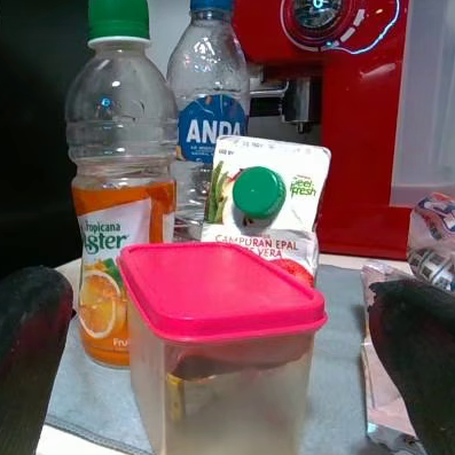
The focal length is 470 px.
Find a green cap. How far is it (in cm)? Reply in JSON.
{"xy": [118, 12], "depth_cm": 22.9}
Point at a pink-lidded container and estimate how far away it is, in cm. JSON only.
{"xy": [222, 324], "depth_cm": 15.9}
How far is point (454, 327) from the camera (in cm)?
7.4
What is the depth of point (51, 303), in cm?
8.9
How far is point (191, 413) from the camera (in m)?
0.172
